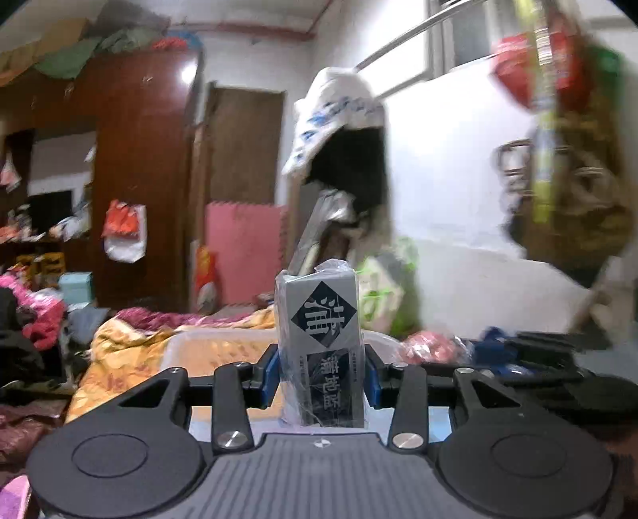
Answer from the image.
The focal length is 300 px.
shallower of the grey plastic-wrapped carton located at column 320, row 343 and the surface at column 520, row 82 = the grey plastic-wrapped carton located at column 320, row 343
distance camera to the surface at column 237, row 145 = 99.5 in
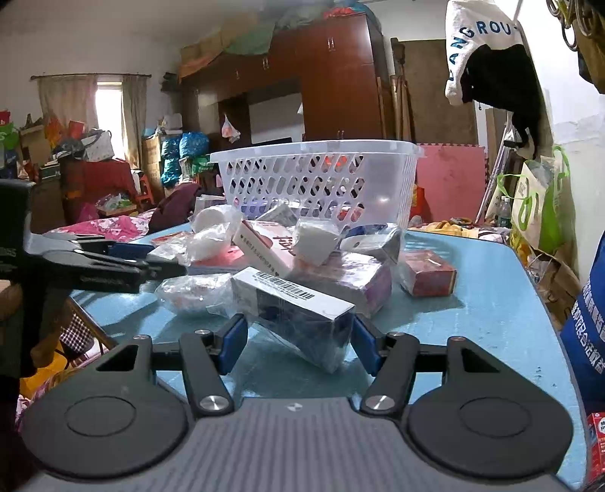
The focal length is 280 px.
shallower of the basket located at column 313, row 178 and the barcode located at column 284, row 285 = the barcode
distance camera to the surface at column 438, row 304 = 8.2 in
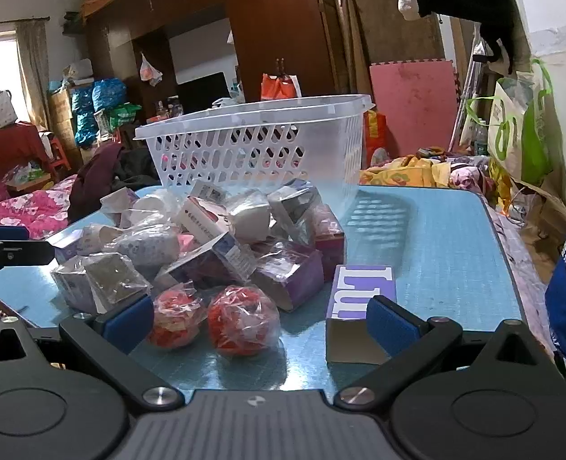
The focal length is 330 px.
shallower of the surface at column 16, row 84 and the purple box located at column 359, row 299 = the purple box located at column 359, row 299
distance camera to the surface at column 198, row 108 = 120.9 in
